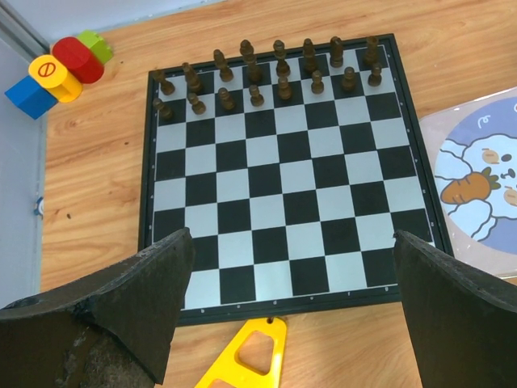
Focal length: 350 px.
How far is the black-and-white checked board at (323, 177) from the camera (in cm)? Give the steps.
Real size ~ 30.8 cm
Endpoints: (143, 202), (427, 163)
Apparent size = sqrt((427 - 143)**2 + (202 - 163)**2) = 287 px
Distance = focal length * real size / apparent size = 350 * 30.8 / 287 = 37.6 cm
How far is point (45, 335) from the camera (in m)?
0.061
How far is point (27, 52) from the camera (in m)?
0.501
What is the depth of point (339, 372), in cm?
32.3
